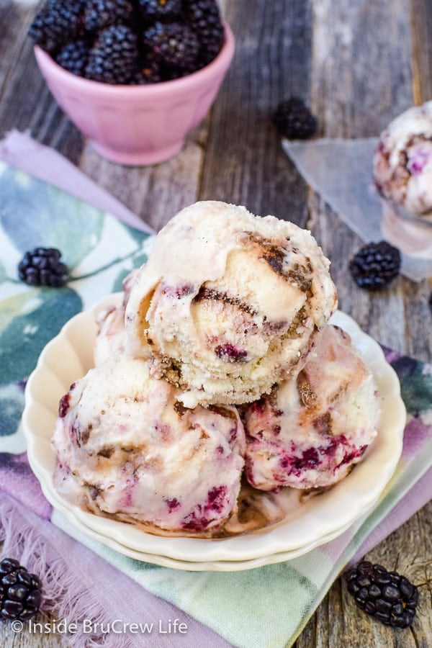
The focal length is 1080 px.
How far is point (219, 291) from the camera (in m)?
0.335
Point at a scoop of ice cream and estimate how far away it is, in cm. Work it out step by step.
Position in the image: (229, 302)
Endpoints: (153, 362), (312, 238)
Size in pixels = √((312 - 153)² + (362 - 238)²) = 202 px
Real size ≈ 6.3 cm
Depth = focal length × real size / size in pixels = 1080 × 6.3 / 202 = 33.7 cm
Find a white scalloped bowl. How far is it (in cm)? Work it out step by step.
Position in the image: (224, 550)
Endpoints: (25, 432), (379, 495)
Size in pixels = √((379 - 25)² + (495 - 432)²) = 360 px
Real size ≈ 12.1 cm
Depth = focal length × real size / size in pixels = 1080 × 12.1 / 360 = 36.3 cm
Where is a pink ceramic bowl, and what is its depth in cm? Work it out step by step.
Position in the image: (137, 109)
Endpoints: (65, 111), (210, 104)
Size in pixels = √((210 - 65)² + (111 - 104)²) = 145 px
Real size ≈ 7.1 cm
Depth = focal length × real size / size in pixels = 1080 × 7.1 / 145 = 52.9 cm
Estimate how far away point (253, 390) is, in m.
0.348
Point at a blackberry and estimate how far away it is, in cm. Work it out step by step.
Position in the image: (383, 594)
Endpoints: (349, 569), (413, 616)
Size in pixels = √((413 - 349)² + (616 - 569)²) = 79 px
Real size ≈ 2.8 cm
Depth = focal length × real size / size in pixels = 1080 × 2.8 / 79 = 38.3 cm
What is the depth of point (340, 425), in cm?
36.1
